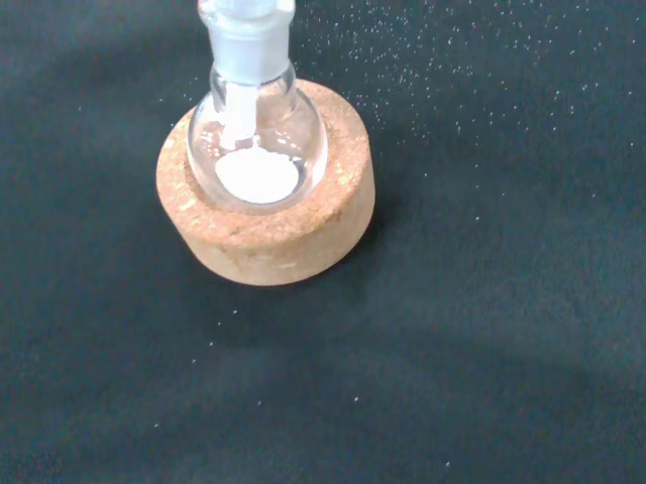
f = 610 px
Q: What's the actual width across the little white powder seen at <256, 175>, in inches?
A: 1.0 in.
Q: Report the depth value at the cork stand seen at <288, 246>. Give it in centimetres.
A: 20.5 cm.
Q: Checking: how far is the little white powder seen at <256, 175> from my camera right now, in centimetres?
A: 20.7 cm.
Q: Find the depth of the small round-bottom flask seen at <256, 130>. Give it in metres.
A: 0.199 m.
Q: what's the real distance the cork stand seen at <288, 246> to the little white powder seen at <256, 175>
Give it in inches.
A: 1.0 in.
